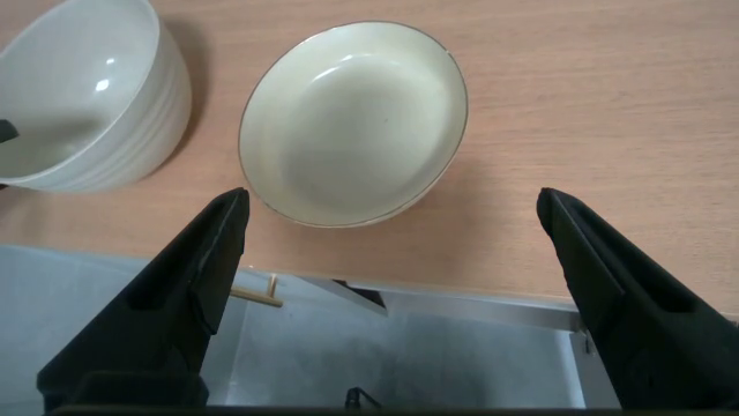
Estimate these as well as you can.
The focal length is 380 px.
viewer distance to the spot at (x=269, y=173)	271 mm
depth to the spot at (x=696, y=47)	243 mm
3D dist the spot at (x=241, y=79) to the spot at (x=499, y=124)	223 mm
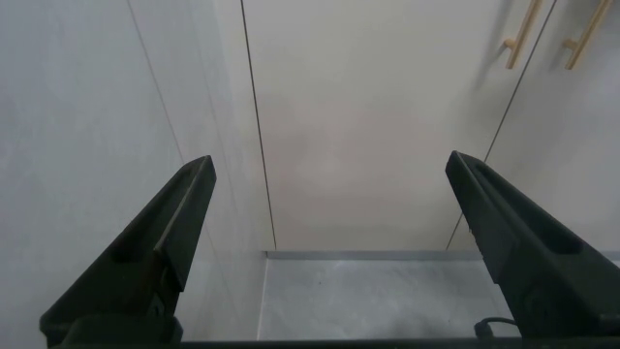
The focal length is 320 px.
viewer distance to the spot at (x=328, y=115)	484 mm
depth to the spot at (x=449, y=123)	495 mm
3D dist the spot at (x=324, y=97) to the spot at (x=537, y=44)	293 mm
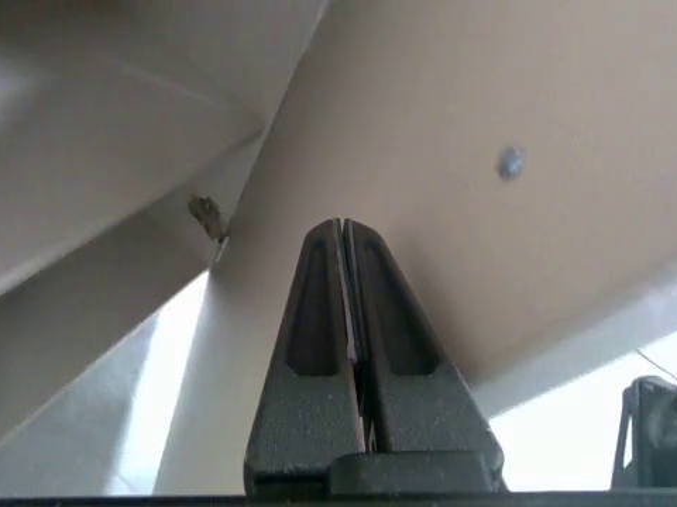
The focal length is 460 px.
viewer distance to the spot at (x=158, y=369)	711 mm
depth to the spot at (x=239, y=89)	499 mm
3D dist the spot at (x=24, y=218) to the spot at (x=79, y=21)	290 mm
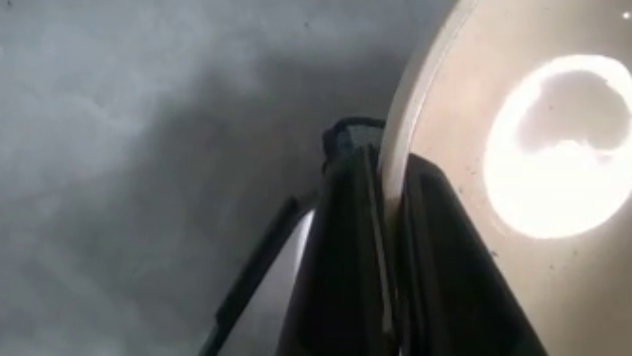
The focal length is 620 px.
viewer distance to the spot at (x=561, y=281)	168 mm
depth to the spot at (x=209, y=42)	674 mm
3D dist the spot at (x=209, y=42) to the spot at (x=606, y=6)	567 mm
